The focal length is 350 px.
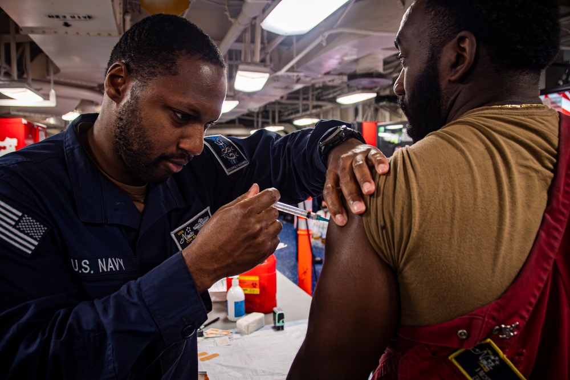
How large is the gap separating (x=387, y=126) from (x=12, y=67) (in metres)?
4.53

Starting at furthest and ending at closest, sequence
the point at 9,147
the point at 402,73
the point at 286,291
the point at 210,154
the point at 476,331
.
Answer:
1. the point at 9,147
2. the point at 286,291
3. the point at 210,154
4. the point at 402,73
5. the point at 476,331

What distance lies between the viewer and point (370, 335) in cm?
71

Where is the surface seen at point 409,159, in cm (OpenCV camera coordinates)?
(26, -6, 71)

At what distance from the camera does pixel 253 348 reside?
1.54 m

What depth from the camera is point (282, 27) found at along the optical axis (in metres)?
2.44

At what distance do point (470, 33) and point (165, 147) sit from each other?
89cm

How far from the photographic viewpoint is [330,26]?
12.3 feet

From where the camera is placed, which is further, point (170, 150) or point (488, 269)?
point (170, 150)

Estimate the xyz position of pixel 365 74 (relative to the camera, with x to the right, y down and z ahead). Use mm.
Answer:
(1006, -1437, 4312)

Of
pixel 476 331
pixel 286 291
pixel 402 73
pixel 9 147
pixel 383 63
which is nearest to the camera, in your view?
pixel 476 331

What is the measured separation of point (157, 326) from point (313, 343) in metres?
0.37

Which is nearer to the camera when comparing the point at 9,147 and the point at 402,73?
the point at 402,73

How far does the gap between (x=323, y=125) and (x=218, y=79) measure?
0.56 meters

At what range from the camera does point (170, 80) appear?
1.04 m

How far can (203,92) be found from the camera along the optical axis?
107cm

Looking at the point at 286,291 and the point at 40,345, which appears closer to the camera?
the point at 40,345

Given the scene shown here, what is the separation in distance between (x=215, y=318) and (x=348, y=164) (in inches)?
51.5

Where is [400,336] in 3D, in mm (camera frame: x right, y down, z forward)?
(242, 307, 724)

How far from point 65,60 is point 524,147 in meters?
4.44

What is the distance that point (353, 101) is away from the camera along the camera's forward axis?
5.55m

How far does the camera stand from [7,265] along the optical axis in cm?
79

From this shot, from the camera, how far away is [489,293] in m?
0.61
